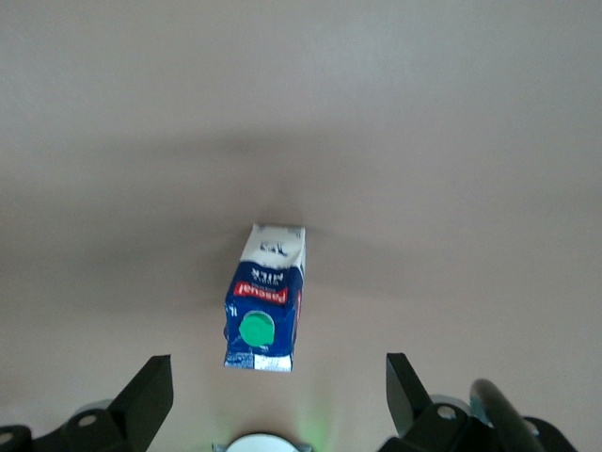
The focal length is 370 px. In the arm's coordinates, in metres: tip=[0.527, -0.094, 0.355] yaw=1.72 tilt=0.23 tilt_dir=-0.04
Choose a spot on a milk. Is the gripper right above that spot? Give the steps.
Milk: at (266, 297)
Where the gripper would land: (303, 183)
Error right in the image ≈ -0.032 m
Error up in the image ≈ -0.078 m
Image right, in the arm's axes = (cos(yaw), sin(yaw)) = (cos(1.72), sin(1.72)) = (-0.149, 0.989)
Image up, in the arm's axes = (-sin(yaw), cos(yaw)) = (-0.989, -0.149)
Move = error right × image right + error up × image up = -0.032 × (-0.149, 0.989) + (-0.078) × (-0.989, -0.149) = (0.082, -0.020) m
New position = tip + move = (0.527, -0.094) + (0.082, -0.020) = (0.609, -0.114) m
Distance to move = √(0.082² + (-0.020)²) = 0.084 m
Lined up (within 0.02 m)? 0.084 ≥ 0.02, so no
